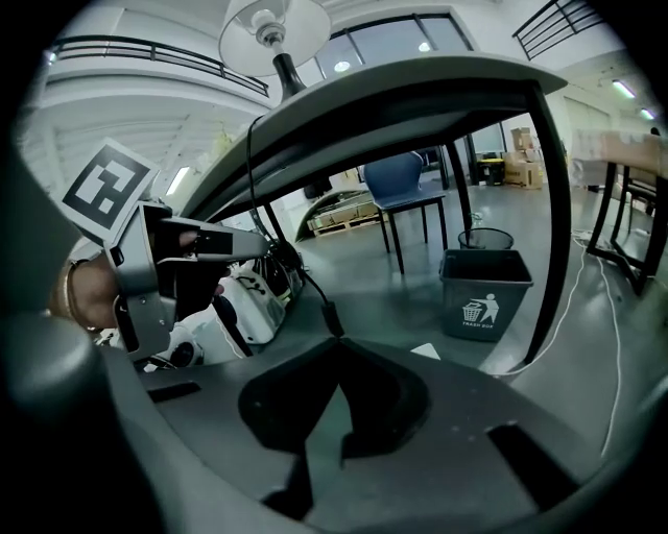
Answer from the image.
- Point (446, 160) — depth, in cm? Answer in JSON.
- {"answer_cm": 250.7}
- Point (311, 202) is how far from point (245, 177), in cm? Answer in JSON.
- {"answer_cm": 310.3}
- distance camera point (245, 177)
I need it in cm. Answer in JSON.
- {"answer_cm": 29.0}
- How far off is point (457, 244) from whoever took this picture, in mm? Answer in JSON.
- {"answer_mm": 991}
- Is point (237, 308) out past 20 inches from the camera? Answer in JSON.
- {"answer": true}
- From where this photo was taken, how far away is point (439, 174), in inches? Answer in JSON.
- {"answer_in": 106.8}
